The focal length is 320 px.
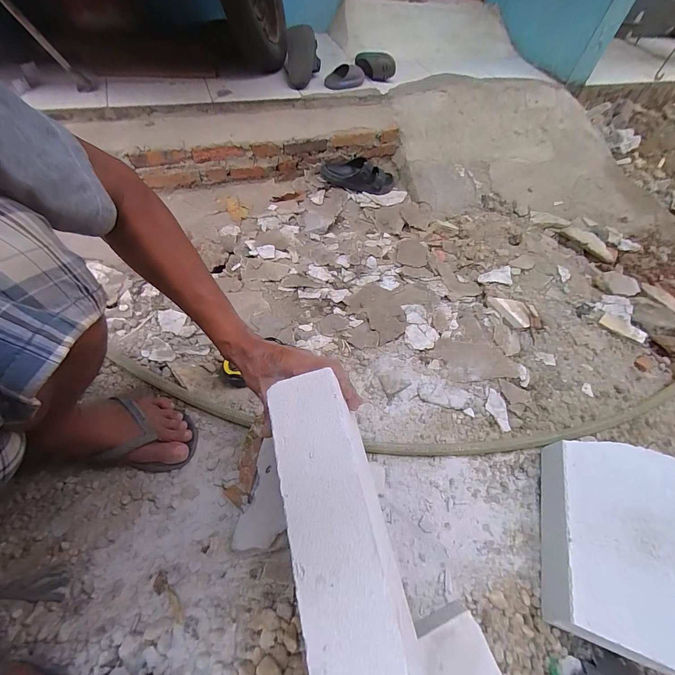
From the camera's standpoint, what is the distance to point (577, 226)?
1.111 metres

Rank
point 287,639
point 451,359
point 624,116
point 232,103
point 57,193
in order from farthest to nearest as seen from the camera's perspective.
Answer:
point 624,116 > point 232,103 > point 451,359 > point 287,639 > point 57,193

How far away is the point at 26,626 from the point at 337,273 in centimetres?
81.8

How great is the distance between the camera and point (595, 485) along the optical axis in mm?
509

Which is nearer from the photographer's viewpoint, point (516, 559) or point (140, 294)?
point (516, 559)

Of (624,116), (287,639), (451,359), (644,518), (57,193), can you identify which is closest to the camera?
(57,193)

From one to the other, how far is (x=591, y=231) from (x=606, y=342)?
53.3cm

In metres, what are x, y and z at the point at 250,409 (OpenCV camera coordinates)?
(-0.164, 0.135, 0.608)

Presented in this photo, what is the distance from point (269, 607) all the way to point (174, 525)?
18.0 cm

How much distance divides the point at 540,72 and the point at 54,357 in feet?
6.022

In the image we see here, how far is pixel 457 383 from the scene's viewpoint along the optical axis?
26.97 inches

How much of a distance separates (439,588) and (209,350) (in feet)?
1.899

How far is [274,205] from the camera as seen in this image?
39.87 inches

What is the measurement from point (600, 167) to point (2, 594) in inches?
76.33

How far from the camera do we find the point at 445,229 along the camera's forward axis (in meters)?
1.049

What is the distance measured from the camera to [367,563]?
26.5 centimetres

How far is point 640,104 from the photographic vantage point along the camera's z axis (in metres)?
1.535

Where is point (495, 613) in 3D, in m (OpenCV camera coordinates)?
(0.227, 0.398, 0.466)

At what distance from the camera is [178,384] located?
62.0 cm

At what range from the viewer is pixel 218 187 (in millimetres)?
1020

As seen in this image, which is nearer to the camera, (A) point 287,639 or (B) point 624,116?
(A) point 287,639

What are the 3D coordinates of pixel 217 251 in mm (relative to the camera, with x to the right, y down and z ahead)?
(-319, -229, 863)

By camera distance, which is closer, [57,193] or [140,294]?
[57,193]
